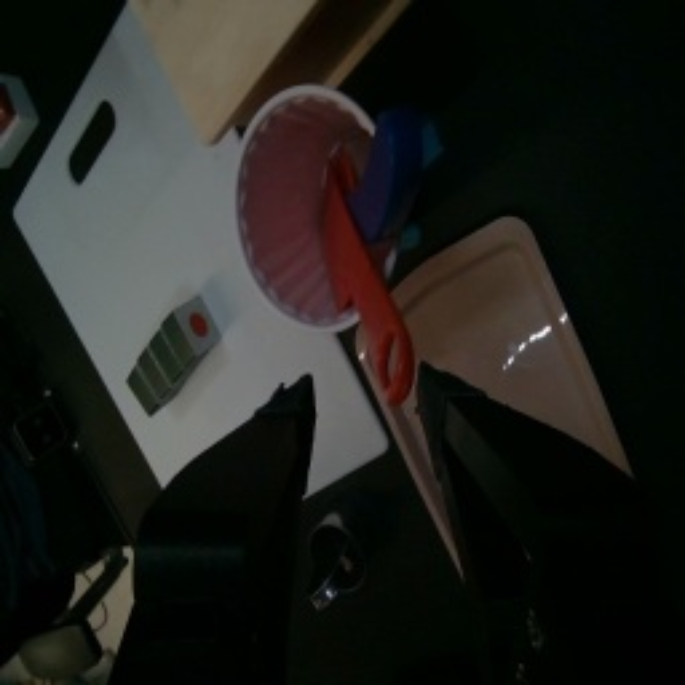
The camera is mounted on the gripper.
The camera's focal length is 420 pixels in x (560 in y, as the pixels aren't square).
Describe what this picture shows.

A gripper points toward a pink cup holding red and blue utensils, with a white board, a pale pink tray and a grey-green stepped object on a dark surface.

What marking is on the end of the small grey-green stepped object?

It has a red round spot on its light grey end.

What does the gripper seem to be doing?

Reaching for the red utensil

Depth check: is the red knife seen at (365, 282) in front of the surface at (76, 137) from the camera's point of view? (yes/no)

Yes

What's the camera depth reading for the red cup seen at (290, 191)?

About 10.8 in

